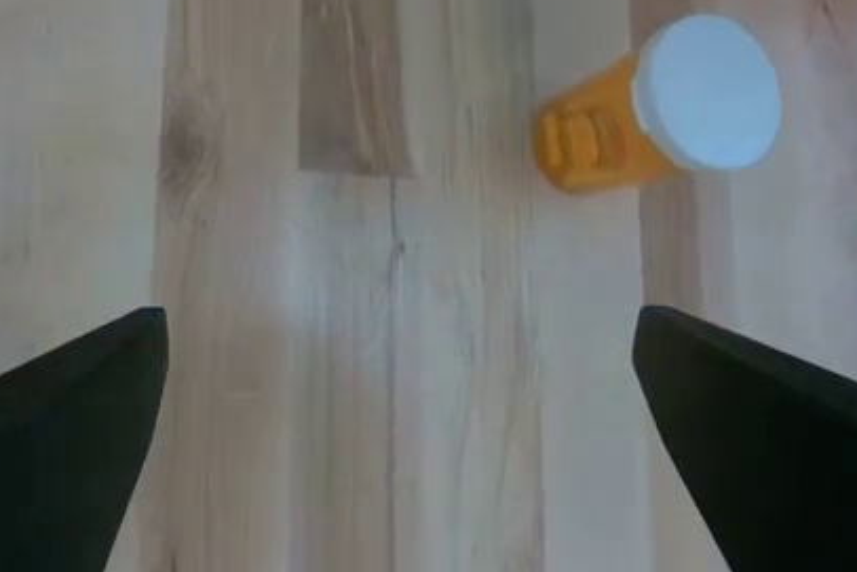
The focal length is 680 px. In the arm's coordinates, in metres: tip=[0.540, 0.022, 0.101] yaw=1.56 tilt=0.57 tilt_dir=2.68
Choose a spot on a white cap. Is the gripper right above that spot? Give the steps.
White cap: at (703, 87)
Spot straight below the gripper: (277, 323)
Offset right in the picture ≈ 0.106 m
Offset up in the picture ≈ 0.065 m
Picture right, in the arm's axes = (cos(yaw), sin(yaw)) = (cos(1.56), sin(1.56)) = (0.011, 1.000)
Picture up, in the arm's axes = (-sin(yaw), cos(yaw)) = (-1.000, 0.011)
Move = offset right * picture right + offset up * picture up = 0.106 * (0.011, 1.000) + 0.065 * (-1.000, 0.011) = (-0.064, 0.107) m
New position = tip + move = (0.540, 0.022) + (-0.064, 0.107) = (0.476, 0.129) m
Length of the move = sqrt((-0.064)^2 + 0.107^2) = 0.125 m
Lined up (within 0.02 m)? 0.125 >= 0.02, so no
